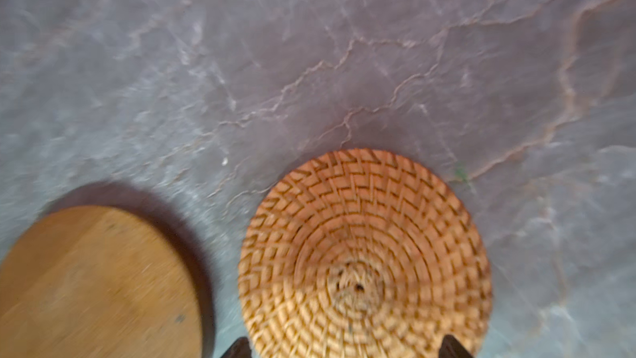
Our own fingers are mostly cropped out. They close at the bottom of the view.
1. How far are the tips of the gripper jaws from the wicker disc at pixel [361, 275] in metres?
0.031 m
